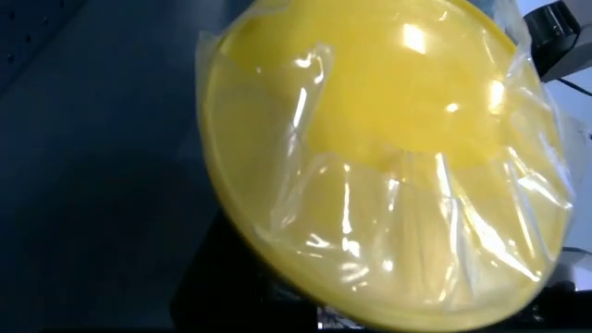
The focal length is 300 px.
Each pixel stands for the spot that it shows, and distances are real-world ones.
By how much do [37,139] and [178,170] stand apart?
0.11 m

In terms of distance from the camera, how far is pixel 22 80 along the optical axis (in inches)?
10.35

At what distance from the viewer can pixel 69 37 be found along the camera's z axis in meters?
0.29

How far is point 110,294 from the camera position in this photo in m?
0.21

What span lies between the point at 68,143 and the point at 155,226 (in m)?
0.10

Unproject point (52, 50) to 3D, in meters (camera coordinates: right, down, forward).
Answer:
(-0.226, -0.114, 0.281)

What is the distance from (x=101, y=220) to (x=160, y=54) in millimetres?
170

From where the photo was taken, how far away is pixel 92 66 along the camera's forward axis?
0.28 m

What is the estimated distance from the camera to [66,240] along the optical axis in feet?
0.72

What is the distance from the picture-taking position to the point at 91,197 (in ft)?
0.77

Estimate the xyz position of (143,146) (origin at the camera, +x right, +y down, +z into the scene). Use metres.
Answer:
(-0.129, -0.023, 0.259)

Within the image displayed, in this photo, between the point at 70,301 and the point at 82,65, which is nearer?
the point at 70,301

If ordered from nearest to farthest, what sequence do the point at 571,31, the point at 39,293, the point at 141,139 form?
the point at 39,293 < the point at 141,139 < the point at 571,31

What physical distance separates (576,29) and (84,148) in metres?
0.55

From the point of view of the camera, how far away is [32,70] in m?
0.27

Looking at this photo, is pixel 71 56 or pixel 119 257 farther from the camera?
pixel 71 56

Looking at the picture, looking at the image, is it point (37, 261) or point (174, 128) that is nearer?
point (37, 261)

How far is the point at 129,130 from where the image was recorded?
0.26m

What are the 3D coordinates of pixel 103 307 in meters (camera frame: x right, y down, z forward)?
(-0.133, 0.093, 0.210)

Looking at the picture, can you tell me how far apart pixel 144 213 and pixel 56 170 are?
76 millimetres

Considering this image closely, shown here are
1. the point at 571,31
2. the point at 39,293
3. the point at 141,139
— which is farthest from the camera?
the point at 571,31

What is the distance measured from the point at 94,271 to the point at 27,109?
5.95 inches

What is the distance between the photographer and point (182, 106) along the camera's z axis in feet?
0.92
